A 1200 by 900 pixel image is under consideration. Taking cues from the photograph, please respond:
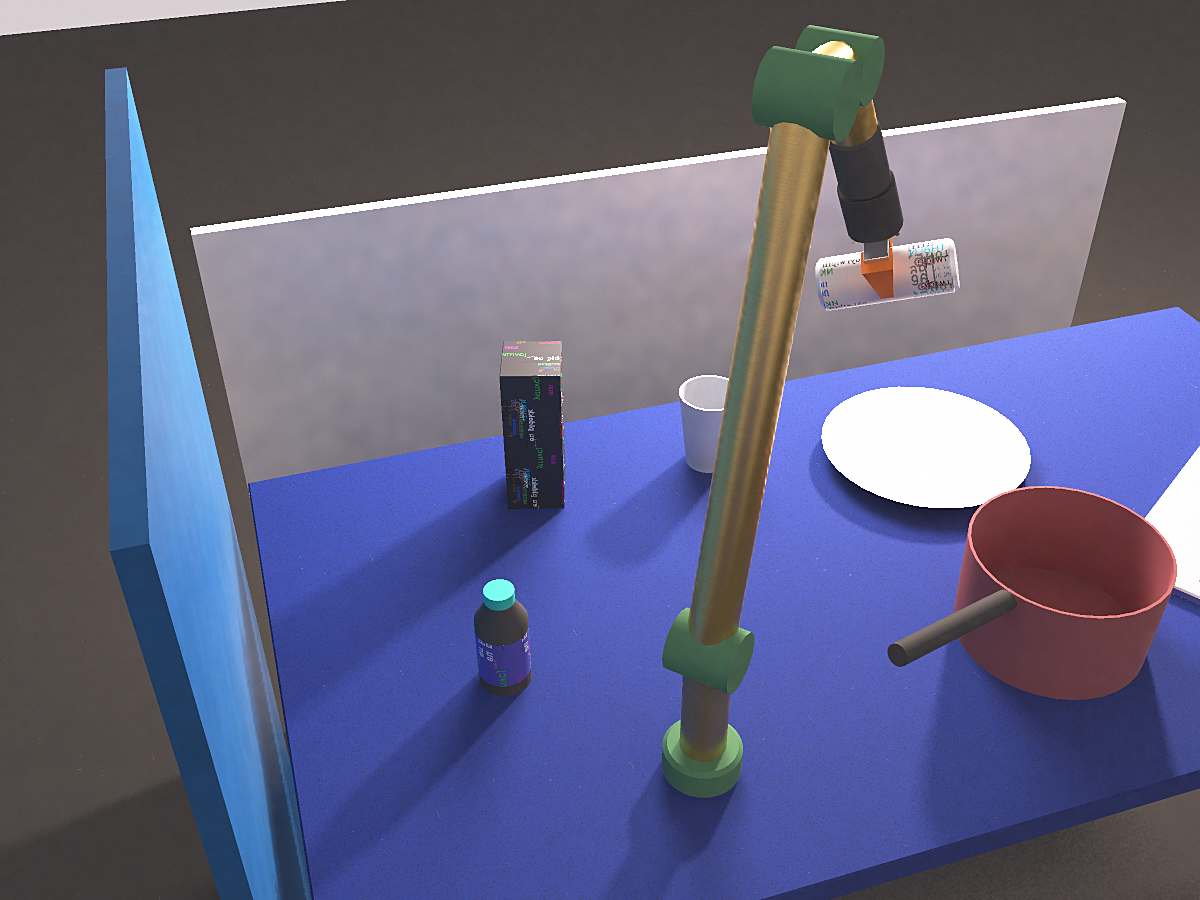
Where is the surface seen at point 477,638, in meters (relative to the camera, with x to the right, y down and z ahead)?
(-0.119, 0.184, 1.230)

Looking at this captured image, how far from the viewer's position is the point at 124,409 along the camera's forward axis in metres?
0.763

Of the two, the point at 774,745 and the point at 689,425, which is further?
the point at 689,425

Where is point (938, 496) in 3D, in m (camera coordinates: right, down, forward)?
(0.402, 0.055, 1.498)

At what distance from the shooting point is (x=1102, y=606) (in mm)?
1352

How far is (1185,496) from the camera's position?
1.488m

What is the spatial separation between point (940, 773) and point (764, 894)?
21.9 cm

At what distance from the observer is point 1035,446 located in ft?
5.216

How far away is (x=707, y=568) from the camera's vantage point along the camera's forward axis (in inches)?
41.06

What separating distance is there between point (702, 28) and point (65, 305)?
2815 millimetres

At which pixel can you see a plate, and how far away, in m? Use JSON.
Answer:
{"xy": [925, 447], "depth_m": 1.583}

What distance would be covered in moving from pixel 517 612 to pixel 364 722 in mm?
188

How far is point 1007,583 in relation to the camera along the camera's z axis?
1.382 metres

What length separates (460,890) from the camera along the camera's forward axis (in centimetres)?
108.4

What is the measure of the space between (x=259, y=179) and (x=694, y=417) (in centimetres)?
280.2

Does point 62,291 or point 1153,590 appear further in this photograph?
point 62,291

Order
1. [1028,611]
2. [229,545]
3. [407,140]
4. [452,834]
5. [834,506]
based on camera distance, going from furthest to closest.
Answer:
[407,140]
[834,506]
[229,545]
[1028,611]
[452,834]

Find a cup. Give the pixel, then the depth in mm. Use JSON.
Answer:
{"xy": [702, 420], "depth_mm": 1495}

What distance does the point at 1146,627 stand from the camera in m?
1.211
